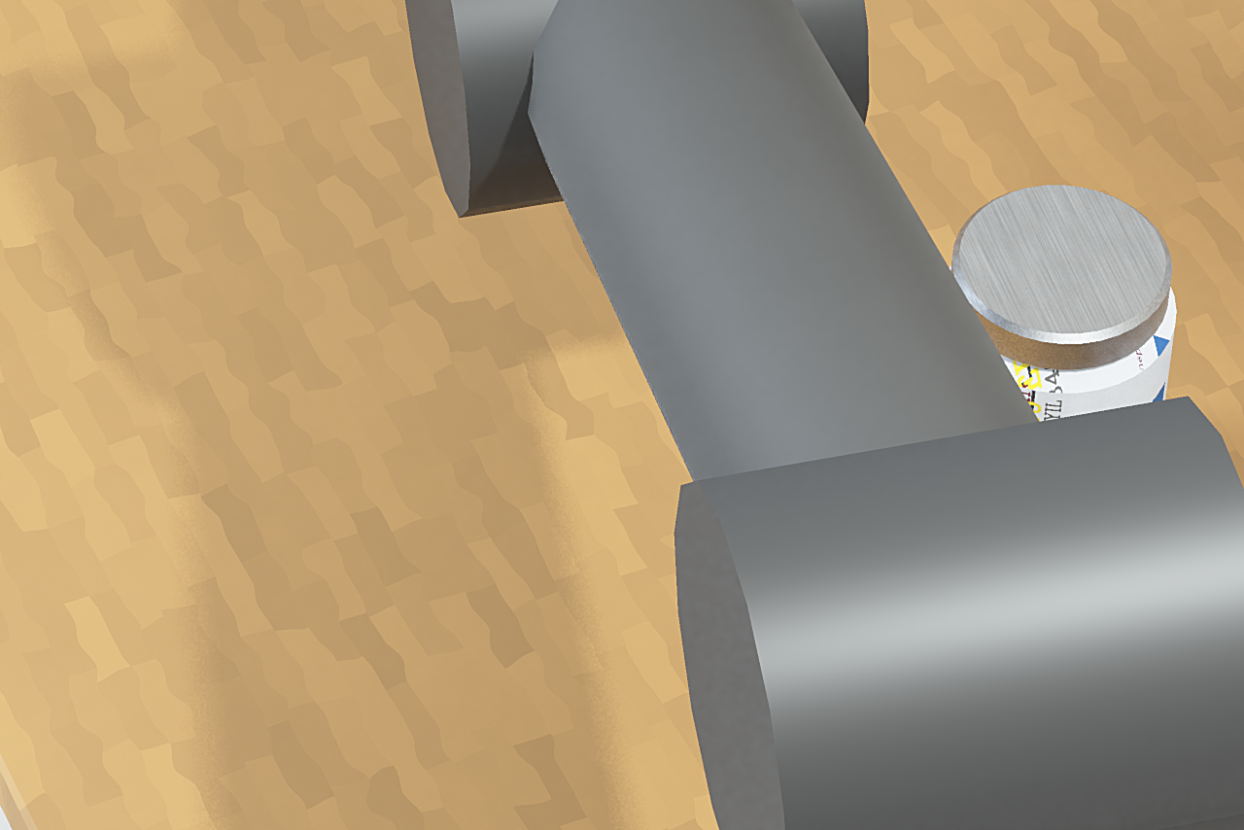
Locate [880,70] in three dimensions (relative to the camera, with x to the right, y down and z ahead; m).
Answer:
(0.086, -0.115, 1.579)

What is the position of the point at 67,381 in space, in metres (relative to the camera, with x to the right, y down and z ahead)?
(-0.174, -0.011, 1.484)

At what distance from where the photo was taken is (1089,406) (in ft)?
4.485

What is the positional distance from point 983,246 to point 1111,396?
0.188 feet

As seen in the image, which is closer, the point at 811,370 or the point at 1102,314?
the point at 811,370

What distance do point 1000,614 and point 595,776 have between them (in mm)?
435

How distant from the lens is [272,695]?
4.594ft

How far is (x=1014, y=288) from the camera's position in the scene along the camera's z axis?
136.2cm

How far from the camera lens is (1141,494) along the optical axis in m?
0.973

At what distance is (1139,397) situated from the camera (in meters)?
1.376

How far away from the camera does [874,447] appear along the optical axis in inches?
39.86

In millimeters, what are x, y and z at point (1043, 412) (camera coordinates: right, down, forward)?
(122, -1, 1368)

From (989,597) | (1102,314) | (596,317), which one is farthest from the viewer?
(596,317)

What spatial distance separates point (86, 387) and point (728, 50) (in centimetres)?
38.1

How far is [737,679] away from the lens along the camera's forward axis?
98.1 centimetres

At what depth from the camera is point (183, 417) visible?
1474 mm

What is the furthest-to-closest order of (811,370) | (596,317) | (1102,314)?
(596,317) → (1102,314) → (811,370)

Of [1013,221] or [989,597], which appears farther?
[1013,221]

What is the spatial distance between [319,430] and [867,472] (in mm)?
508

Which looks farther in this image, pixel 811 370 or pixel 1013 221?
pixel 1013 221

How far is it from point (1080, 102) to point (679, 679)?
28.0 cm

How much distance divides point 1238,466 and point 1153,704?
50.8 cm

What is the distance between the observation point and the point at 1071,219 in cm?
138.0
